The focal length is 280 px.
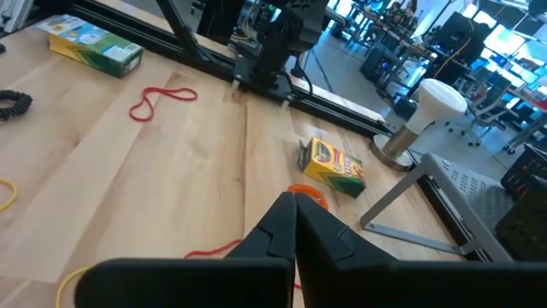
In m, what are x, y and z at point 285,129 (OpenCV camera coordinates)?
(0.026, -0.048, 0.499)

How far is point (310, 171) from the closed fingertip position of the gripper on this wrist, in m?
0.31

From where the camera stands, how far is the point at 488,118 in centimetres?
420.3

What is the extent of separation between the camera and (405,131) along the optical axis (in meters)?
0.57

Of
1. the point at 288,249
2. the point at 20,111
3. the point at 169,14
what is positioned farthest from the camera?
the point at 169,14

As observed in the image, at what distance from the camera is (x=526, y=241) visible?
0.21 m

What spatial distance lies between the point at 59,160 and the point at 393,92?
14.585 ft

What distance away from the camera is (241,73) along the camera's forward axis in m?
0.53

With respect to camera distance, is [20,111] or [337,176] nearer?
[20,111]

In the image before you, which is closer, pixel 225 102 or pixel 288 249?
pixel 288 249

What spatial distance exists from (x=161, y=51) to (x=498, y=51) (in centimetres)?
483.9

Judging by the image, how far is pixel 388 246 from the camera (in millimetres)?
383

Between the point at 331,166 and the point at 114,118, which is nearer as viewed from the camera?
the point at 114,118

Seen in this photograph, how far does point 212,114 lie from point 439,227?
0.44m

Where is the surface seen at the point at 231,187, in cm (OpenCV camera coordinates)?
(-4.8, 3.8, 33.3)

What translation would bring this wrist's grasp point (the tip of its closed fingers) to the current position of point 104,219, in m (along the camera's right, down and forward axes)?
(-0.155, 0.036, 0.129)

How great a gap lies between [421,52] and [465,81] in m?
0.77

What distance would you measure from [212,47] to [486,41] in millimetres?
4634

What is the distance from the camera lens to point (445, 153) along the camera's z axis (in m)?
3.08

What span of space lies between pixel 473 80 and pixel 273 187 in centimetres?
483.7

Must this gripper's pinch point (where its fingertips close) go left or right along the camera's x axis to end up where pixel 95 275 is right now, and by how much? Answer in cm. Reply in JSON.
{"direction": "left", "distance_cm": 3.4}

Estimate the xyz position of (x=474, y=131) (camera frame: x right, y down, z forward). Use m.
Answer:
(3.133, -0.381, 4.218)

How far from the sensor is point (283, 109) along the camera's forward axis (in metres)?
0.56

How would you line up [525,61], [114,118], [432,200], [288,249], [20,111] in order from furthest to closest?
[525,61]
[432,200]
[114,118]
[20,111]
[288,249]

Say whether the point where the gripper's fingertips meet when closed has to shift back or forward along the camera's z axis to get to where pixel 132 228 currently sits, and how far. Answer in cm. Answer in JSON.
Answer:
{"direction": "forward", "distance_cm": 13.4}

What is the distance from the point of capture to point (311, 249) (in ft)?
0.26

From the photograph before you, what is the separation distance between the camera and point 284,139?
0.47m
